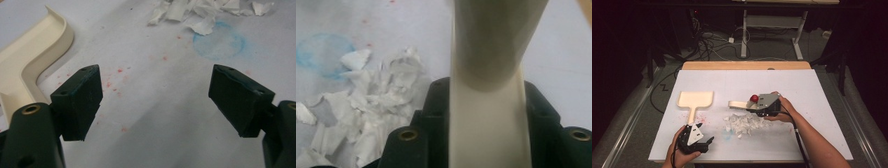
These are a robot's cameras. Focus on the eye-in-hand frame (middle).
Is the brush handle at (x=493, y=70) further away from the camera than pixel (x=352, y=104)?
Nope

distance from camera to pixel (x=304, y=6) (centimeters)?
22.7 centimeters

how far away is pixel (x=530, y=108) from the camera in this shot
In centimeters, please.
8.3 centimeters

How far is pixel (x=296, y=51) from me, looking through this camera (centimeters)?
20.1 centimeters

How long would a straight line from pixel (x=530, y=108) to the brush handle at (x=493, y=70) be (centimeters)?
1.9 centimeters

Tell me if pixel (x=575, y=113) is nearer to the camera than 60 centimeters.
Yep

